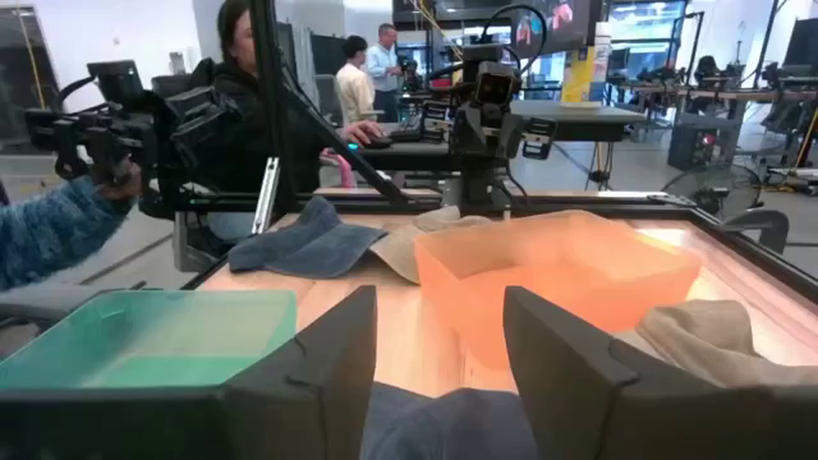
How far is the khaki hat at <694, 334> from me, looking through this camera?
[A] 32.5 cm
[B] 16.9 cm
A

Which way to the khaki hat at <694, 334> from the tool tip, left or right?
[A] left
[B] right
B

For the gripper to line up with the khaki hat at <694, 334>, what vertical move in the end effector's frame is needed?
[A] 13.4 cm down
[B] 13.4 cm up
A

